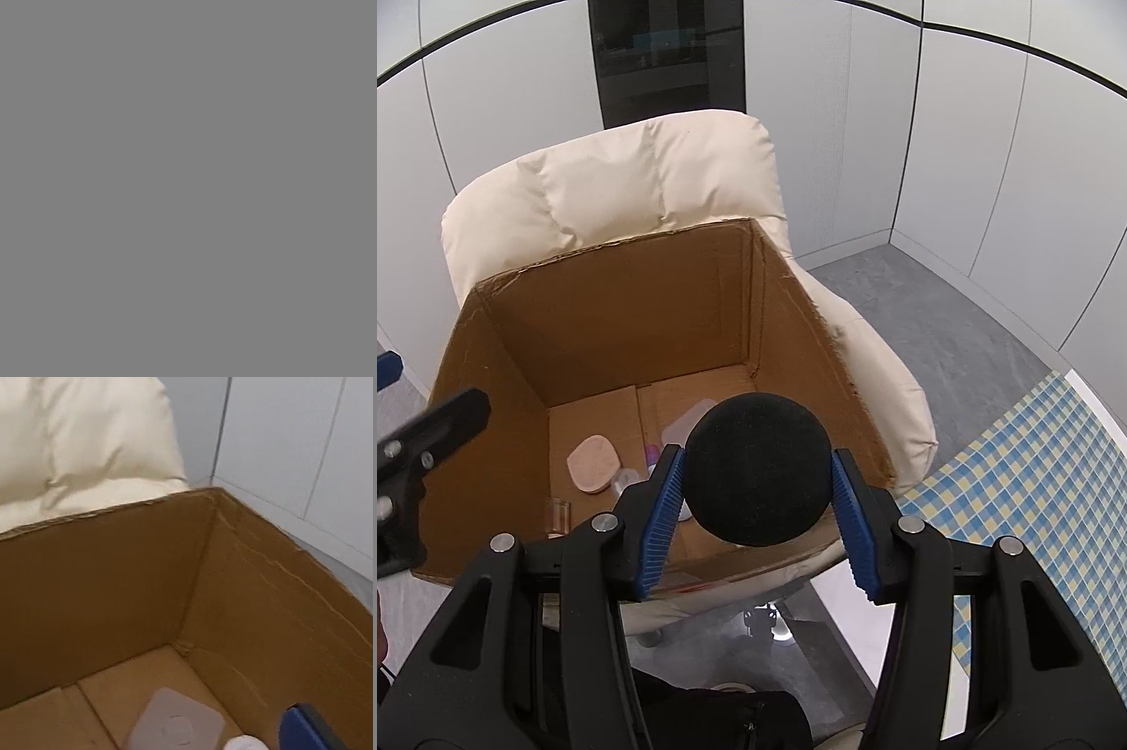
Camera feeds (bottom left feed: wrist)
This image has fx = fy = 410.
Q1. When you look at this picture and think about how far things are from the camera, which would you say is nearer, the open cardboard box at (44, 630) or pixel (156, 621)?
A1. The open cardboard box at (44, 630), it seems.

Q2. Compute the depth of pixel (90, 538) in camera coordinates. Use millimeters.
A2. I'd say 312 mm.

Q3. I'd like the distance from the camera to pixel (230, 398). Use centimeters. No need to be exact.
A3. 151 cm.

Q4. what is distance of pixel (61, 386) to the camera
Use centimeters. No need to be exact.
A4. 45 cm, roughly.

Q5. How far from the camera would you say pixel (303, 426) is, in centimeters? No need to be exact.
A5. Looks like 138 cm.

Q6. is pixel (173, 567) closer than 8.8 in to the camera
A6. no

